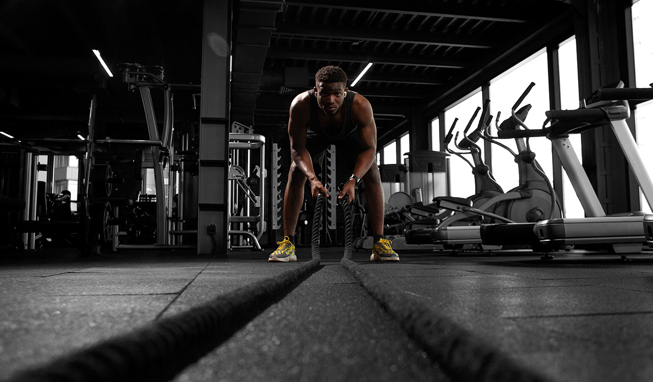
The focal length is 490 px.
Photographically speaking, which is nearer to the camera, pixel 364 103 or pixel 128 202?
pixel 364 103

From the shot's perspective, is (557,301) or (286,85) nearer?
(557,301)

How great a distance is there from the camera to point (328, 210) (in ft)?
23.9

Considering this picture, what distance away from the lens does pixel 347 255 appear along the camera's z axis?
2160 mm

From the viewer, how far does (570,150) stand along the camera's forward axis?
3088mm

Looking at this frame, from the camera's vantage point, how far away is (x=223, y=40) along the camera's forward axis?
14.5 feet

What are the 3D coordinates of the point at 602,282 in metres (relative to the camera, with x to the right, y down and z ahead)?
(0.82, 0.27, 1.44)

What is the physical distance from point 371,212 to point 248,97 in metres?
6.53

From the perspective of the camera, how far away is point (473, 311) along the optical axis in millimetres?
821

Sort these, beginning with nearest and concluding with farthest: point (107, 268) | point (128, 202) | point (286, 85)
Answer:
1. point (107, 268)
2. point (128, 202)
3. point (286, 85)

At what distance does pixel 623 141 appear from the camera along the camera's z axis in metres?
2.59

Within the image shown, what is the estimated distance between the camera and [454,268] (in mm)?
2236

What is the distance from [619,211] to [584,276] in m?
3.98

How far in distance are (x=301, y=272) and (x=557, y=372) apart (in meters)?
1.12

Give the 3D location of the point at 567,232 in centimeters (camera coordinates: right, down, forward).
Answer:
(136, 24, 275)

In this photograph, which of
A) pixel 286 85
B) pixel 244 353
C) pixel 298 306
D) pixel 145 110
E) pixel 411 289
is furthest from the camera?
pixel 286 85

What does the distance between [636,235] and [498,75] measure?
540 centimetres

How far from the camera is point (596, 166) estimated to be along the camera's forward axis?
522cm

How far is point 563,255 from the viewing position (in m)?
3.82

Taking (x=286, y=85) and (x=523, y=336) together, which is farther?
(x=286, y=85)

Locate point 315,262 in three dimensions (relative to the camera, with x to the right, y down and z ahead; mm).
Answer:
(-45, 294, 2018)

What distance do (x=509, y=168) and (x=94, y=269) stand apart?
20.8ft

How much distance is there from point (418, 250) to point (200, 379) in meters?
5.63
